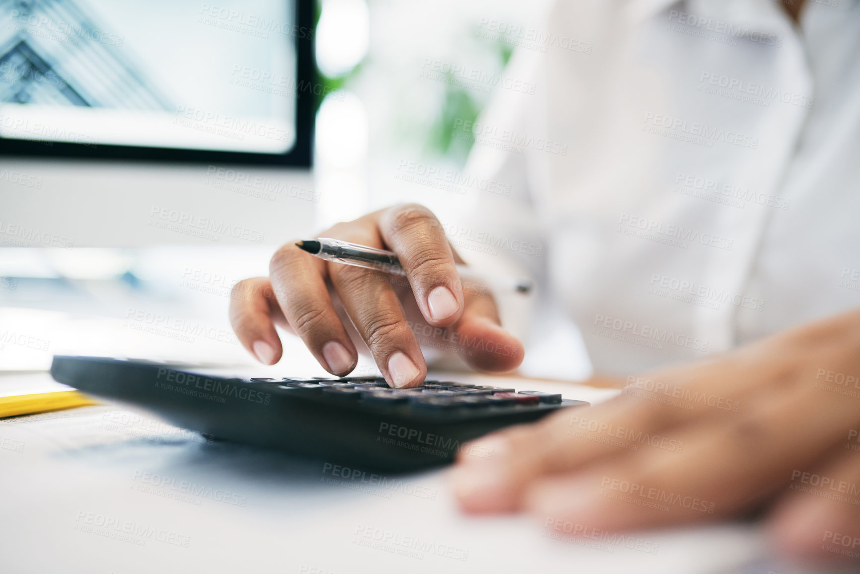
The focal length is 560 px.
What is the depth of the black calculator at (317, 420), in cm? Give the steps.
Opposite edges: (50, 366), (584, 403)
Actual size ≈ 20.1 cm
Apparent size = √((584 − 50)² + (403 − 366)²) = 535 px
Depth = focal length × actual size ÷ apparent size = 560 × 20.1 ÷ 535 = 21.0 cm
